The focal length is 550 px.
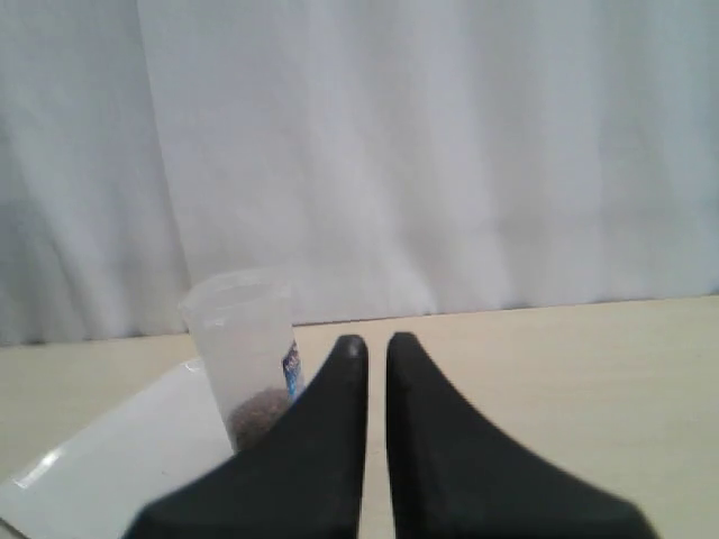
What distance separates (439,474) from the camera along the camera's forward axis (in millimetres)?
64

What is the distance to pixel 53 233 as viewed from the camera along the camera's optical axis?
0.78 metres

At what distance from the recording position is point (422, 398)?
8.7 centimetres

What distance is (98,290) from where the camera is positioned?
2.619 ft

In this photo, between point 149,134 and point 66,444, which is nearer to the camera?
point 66,444

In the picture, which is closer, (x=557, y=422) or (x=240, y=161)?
(x=557, y=422)

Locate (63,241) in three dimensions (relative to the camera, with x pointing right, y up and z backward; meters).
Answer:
(-0.410, 0.008, -0.777)

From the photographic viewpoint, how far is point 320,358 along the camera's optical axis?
25.61 inches

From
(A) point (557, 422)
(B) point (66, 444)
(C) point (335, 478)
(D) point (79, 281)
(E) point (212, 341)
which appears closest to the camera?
(C) point (335, 478)

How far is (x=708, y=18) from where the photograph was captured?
0.55 m

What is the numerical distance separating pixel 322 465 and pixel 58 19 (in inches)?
29.67

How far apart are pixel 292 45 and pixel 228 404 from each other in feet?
1.34

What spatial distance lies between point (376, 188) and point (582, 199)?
0.24m

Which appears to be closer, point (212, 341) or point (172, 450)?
point (212, 341)

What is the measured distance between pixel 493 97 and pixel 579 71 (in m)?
0.09

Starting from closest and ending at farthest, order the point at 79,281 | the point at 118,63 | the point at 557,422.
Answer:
the point at 557,422 → the point at 118,63 → the point at 79,281

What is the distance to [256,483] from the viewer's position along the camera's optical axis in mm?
62

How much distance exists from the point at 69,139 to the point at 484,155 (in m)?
0.52

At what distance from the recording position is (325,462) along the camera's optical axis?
0.222 feet

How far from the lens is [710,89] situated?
57.7 centimetres

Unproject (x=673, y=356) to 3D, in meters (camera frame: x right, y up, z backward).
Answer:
(0.299, -0.103, -0.530)

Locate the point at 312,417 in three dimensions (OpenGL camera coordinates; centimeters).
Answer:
(-0.7, -2.5, -8.2)

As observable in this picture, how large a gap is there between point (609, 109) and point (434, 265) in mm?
263
